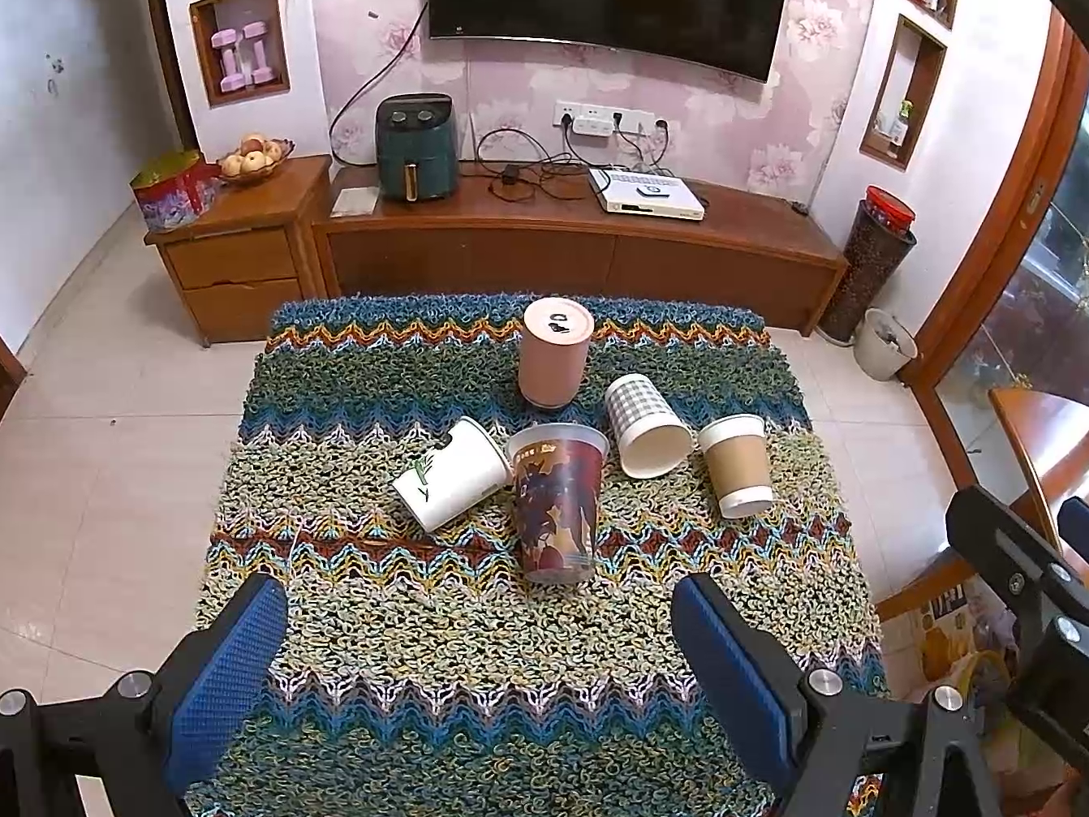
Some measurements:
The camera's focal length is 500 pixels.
If the checked cup at (644, 425) and the white cup at (455, 474) swapped places, which way would the checked cup at (644, 425) have to move across the image, left or right? left
A robot reported the checked cup at (644, 425) as the more distant object compared with the air fryer. Was that report accurate? no
Under the convention that brightness falls off with distance from the lens in a depth image, which object shows up more brightly, the brown sleeved cup at (739, 466) or the air fryer? the brown sleeved cup
If you subtract the horizontal image position of the brown sleeved cup at (739, 466) from that of the air fryer, measured from the left edge, is the result positive? no
